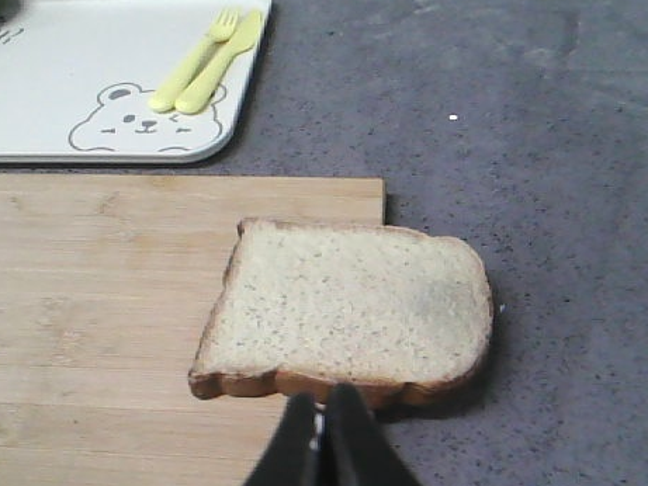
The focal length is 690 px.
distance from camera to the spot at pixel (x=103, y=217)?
About 16.8 in from the camera.
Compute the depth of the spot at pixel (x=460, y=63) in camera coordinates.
Approximately 22.1 in.
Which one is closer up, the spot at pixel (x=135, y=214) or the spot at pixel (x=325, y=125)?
The spot at pixel (x=135, y=214), I think.
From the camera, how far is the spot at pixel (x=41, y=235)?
About 16.5 in from the camera.
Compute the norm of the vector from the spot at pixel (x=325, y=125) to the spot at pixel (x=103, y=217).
Close to 6.9 in.
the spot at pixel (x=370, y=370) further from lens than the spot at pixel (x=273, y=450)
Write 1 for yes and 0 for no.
1
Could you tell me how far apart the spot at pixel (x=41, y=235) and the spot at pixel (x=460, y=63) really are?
Approximately 13.5 in.
